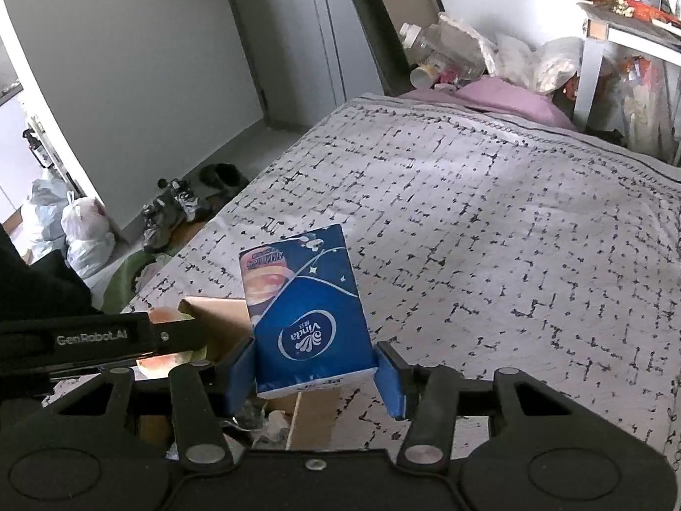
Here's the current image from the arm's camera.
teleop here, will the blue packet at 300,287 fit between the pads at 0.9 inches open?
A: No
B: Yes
A
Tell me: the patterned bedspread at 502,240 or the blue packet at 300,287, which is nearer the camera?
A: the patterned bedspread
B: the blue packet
B
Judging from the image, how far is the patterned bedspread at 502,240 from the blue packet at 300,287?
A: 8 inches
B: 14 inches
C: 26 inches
B
